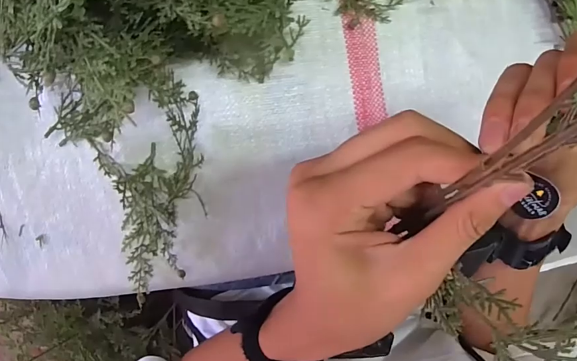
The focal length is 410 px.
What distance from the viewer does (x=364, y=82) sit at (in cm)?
33.9

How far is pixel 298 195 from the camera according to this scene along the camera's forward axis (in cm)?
16.1

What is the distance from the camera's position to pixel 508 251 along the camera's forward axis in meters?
0.278

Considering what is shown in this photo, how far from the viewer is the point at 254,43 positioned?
0.984 ft

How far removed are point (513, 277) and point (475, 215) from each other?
0.622 feet

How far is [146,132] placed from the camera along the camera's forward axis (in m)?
0.330

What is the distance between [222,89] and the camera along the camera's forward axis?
33.0cm

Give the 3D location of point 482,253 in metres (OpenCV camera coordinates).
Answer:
(0.137, 0.058, 0.270)

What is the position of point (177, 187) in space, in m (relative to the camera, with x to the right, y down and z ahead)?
(-0.089, 0.008, 0.319)

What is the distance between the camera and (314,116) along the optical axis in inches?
13.46

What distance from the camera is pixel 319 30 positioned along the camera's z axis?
327 mm

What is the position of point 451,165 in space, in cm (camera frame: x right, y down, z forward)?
(6.3, -0.4, 15.1)

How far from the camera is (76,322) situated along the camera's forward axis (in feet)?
2.162
